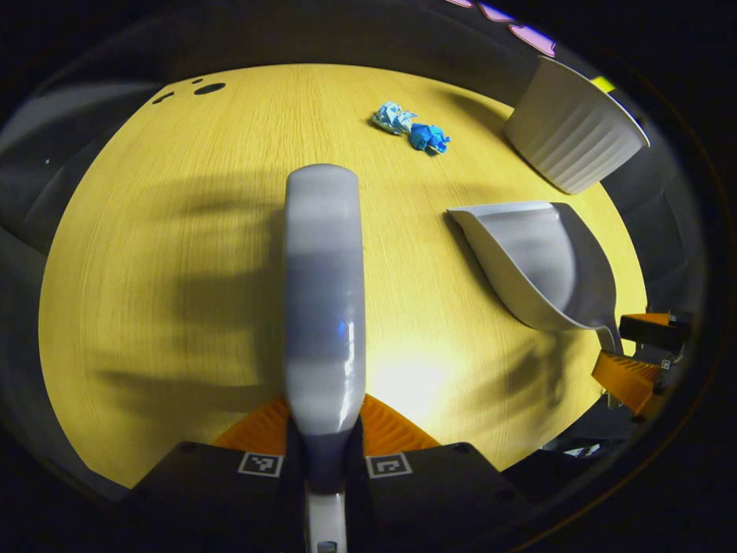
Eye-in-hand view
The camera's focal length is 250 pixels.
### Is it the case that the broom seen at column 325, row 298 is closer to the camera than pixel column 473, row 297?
yes

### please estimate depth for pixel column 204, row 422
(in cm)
12.7

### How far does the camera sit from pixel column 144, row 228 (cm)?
15.2

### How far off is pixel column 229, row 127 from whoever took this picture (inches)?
7.9

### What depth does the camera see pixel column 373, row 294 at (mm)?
188

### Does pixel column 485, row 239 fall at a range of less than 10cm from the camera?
no

